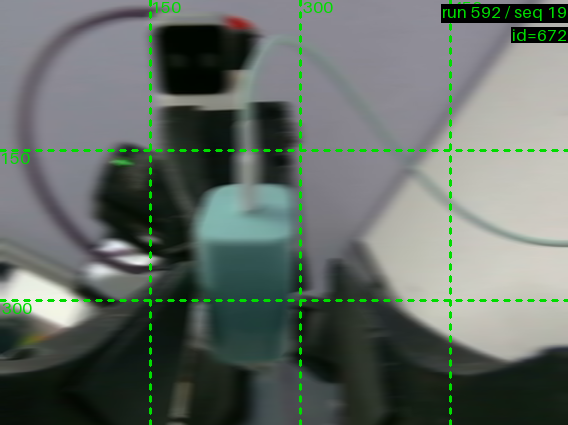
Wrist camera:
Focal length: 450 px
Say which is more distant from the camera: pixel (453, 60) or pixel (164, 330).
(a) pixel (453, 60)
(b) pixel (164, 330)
a
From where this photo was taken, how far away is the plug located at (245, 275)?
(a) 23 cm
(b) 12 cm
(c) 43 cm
b
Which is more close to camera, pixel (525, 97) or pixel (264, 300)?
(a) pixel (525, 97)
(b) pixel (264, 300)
b
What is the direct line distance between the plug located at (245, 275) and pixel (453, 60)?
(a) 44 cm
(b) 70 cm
b
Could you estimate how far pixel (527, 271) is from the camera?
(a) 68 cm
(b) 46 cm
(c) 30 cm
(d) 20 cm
b
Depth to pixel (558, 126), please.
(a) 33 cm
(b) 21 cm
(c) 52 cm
c
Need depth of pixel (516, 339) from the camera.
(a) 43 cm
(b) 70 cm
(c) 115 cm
a
